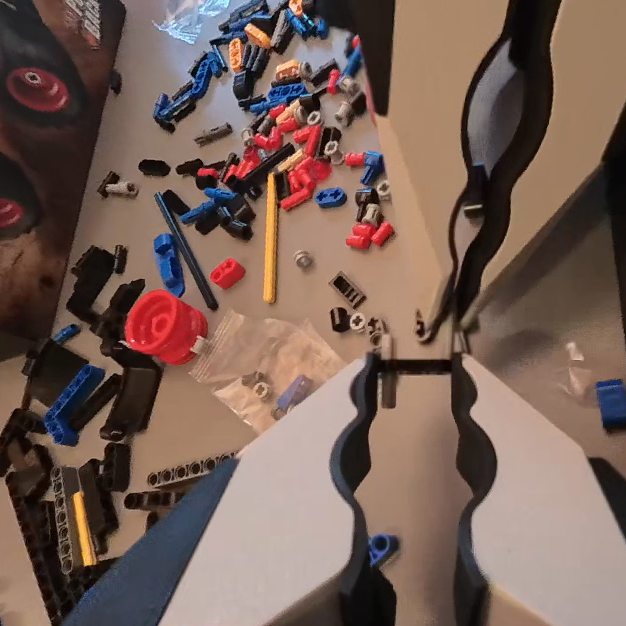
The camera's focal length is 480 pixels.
Input: What's the distance to the table located at (243, 347) from the camera position? Give it in cm.
Output: 23.0 cm.
Input: Where along the depth axis is the short black beam located at (421, 365), counting from the camera? Give it in cm.
Output: 14.3 cm.
Input: Check whether the spot at (38, 371) lies at a greater depth than the red wheel hub located at (165, 321).
Output: Yes.
Input: Compared with the spot at (393, 415), is the spot at (128, 452) farther from the camera?
Output: Yes.
Input: depth of the spot at (371, 450)
Give it in cm.
Output: 17.8 cm.
